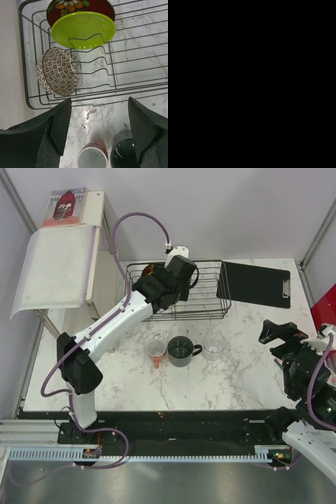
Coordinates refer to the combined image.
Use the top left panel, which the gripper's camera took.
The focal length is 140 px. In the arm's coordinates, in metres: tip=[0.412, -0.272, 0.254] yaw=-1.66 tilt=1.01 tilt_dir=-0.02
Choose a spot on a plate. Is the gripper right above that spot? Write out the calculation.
Plate: pixel (83, 29)
Spot straight below the gripper: (109, 101)
Gap right in the picture ≈ -0.051 m
Gap up in the picture ≈ 0.159 m
Picture right, in the arm's axes = (cos(yaw), sin(yaw)) = (cos(-1.66), sin(-1.66)) = (-0.089, -0.996)
Picture up, in the arm's axes = (-sin(yaw), cos(yaw)) = (0.996, -0.089)
Move = gap right × picture right + gap up × picture up = -0.051 × (-0.089, -0.996) + 0.159 × (0.996, -0.089) = (0.163, 0.037) m
New position = tip + move = (0.412, -0.272) + (0.163, 0.037) = (0.575, -0.235) m
Length of the move = √(0.163² + 0.037²) = 0.167 m
Lined up (within 0.02 m)? 0.167 ≥ 0.02, so no
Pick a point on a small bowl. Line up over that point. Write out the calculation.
Small bowl: pixel (57, 71)
Spot straight below the gripper: (109, 101)
Gap right in the picture ≈ -0.130 m
Gap up in the picture ≈ 0.077 m
Picture right, in the arm's axes = (cos(yaw), sin(yaw)) = (cos(-1.66), sin(-1.66)) = (-0.089, -0.996)
Picture up, in the arm's axes = (-sin(yaw), cos(yaw)) = (0.996, -0.089)
Move = gap right × picture right + gap up × picture up = -0.130 × (-0.089, -0.996) + 0.077 × (0.996, -0.089) = (0.088, 0.123) m
New position = tip + move = (0.412, -0.272) + (0.088, 0.123) = (0.500, -0.149) m
Length of the move = √(0.088² + 0.123²) = 0.151 m
Lined up before the move (within 0.02 m)? 0.151 ≥ 0.02, so no
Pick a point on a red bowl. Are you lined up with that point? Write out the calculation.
Red bowl: pixel (79, 6)
Spot straight below the gripper: (109, 101)
Gap right in the picture ≈ -0.049 m
Gap up in the picture ≈ 0.184 m
Picture right, in the arm's axes = (cos(yaw), sin(yaw)) = (cos(-1.66), sin(-1.66)) = (-0.089, -0.996)
Picture up, in the arm's axes = (-sin(yaw), cos(yaw)) = (0.996, -0.089)
Move = gap right × picture right + gap up × picture up = -0.049 × (-0.089, -0.996) + 0.184 × (0.996, -0.089) = (0.188, 0.032) m
New position = tip + move = (0.412, -0.272) + (0.188, 0.032) = (0.600, -0.240) m
Length of the move = √(0.188² + 0.032²) = 0.191 m
Lined up (within 0.02 m)? 0.191 ≥ 0.02, so no
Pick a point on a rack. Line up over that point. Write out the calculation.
Rack: pixel (155, 52)
Spot straight below the gripper: (109, 101)
Gap right in the picture ≈ 0.129 m
Gap up in the picture ≈ 0.135 m
Picture right, in the arm's axes = (cos(yaw), sin(yaw)) = (cos(-1.66), sin(-1.66)) = (-0.089, -0.996)
Picture up, in the arm's axes = (-sin(yaw), cos(yaw)) = (0.996, -0.089)
Move = gap right × picture right + gap up × picture up = 0.129 × (-0.089, -0.996) + 0.135 × (0.996, -0.089) = (0.123, -0.140) m
New position = tip + move = (0.412, -0.272) + (0.123, -0.140) = (0.535, -0.412) m
Length of the move = √(0.123² + (-0.140)²) = 0.186 m
Lined up before the move (within 0.02 m)? 0.186 ≥ 0.02, so no
